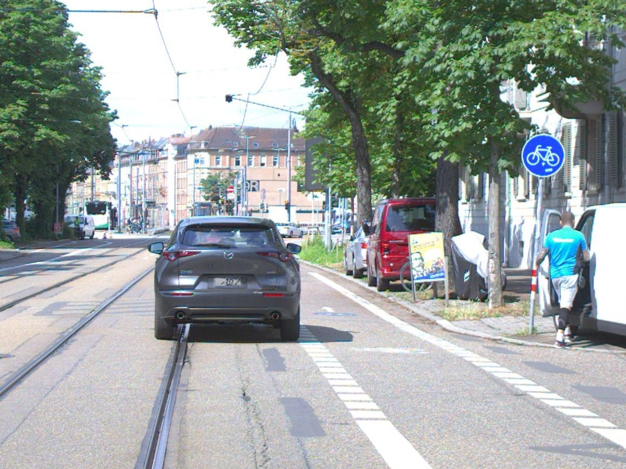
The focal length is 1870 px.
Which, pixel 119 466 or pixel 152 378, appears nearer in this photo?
pixel 119 466

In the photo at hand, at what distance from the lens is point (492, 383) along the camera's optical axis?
17552 millimetres

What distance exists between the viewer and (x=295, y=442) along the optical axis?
12.6 metres

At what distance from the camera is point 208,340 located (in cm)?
2272

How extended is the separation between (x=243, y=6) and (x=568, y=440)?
40676 millimetres

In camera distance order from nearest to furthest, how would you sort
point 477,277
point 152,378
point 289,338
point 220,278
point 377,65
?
point 152,378
point 220,278
point 289,338
point 477,277
point 377,65

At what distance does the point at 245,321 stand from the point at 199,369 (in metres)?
4.38

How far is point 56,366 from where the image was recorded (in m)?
18.7

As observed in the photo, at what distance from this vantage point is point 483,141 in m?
30.4

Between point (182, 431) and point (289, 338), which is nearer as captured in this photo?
point (182, 431)

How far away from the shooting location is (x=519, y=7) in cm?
2983

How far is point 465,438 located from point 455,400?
8.49ft

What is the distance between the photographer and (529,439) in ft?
43.1

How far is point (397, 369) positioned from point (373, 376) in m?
0.81

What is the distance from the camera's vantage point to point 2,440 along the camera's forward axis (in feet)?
41.1

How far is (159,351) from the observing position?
67.3 ft

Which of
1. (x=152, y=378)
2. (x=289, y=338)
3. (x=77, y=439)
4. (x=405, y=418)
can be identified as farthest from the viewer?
(x=289, y=338)

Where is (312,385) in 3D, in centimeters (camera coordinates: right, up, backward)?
(-1, -135, -1681)

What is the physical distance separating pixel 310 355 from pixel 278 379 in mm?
2928

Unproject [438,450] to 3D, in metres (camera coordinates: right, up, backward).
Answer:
(0.81, -1.40, -12.20)

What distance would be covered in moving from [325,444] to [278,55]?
42970mm

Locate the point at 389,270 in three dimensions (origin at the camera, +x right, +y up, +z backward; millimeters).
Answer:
(1697, -815, -41869)

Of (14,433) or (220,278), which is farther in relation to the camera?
(220,278)
